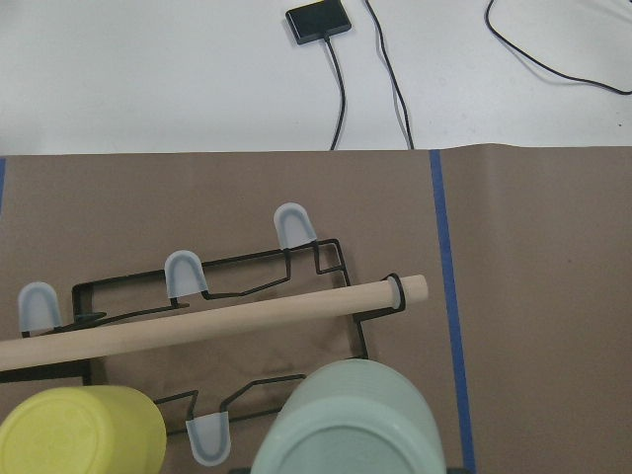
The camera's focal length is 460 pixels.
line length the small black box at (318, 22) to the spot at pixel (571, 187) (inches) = 14.0
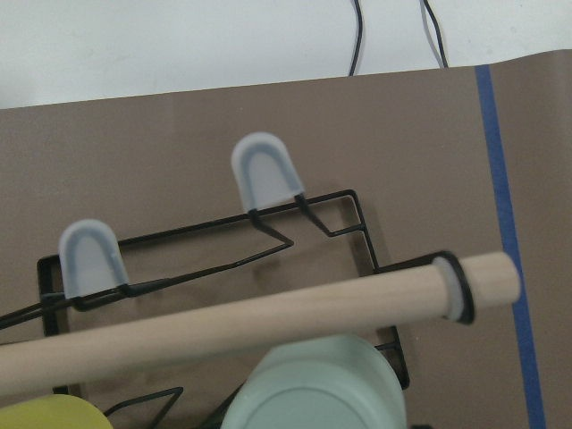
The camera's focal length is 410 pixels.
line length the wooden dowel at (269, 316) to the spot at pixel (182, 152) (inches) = 8.9
